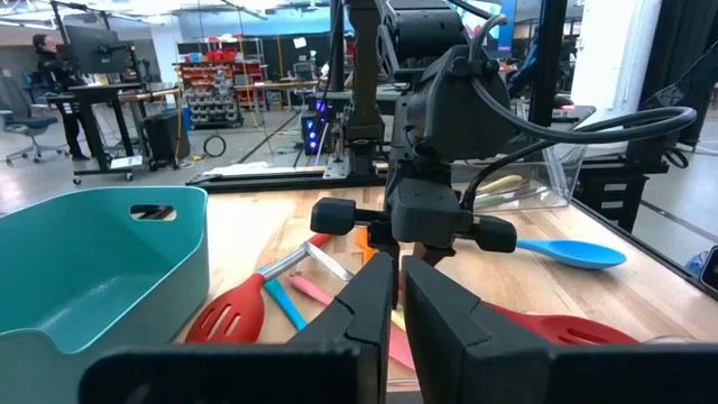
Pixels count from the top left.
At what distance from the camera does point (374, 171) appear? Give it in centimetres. About 78.1 cm.
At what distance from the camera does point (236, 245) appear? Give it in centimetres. About 55.9 cm.
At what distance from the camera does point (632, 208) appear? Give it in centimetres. About 92.6 cm.
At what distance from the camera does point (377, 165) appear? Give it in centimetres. About 81.7 cm.
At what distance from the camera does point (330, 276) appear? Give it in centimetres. About 47.0 cm.
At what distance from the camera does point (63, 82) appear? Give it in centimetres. About 351.9 cm.
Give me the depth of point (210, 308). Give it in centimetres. About 37.1 cm.
